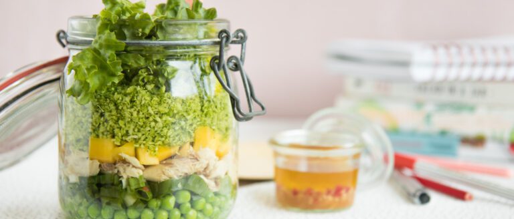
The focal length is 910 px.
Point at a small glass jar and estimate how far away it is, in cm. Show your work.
Position in the image: (330, 161)
Edge pixels: (275, 182), (387, 138)
Size in the image = sqrt((387 - 275)^2 + (182 - 138)^2) = 120 px
True size: about 8.4 cm
Depth = focal length * true size / size in the image = 910 * 8.4 / 120 = 63.7 cm
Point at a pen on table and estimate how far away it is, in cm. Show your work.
Position in the image: (462, 165)
Edge pixels: (395, 153), (511, 173)
Size in the image = sqrt((511 - 395)^2 + (173 - 153)^2) = 118 px
True size: about 9.9 cm
Depth = focal length * true size / size in the image = 910 * 9.9 / 118 = 76.3 cm
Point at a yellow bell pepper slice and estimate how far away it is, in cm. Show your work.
Position in the image: (211, 141)
Edge pixels: (195, 133), (229, 151)
Size in the image = sqrt((229 - 195)^2 + (151 - 133)^2) = 38 px
True size: about 2.4 cm
Depth = focal length * true size / size in the image = 910 * 2.4 / 38 = 57.5 cm
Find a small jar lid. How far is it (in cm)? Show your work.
Position in the image: (367, 137)
Edge pixels: (321, 109), (391, 172)
Size in the image = sqrt((391 - 321)^2 + (172 - 109)^2) = 94 px
True size: about 7.1 cm
Depth = focal length * true size / size in the image = 910 * 7.1 / 94 = 68.7 cm
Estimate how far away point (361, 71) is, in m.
0.868
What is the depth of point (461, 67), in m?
0.827
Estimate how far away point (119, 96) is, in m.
0.526
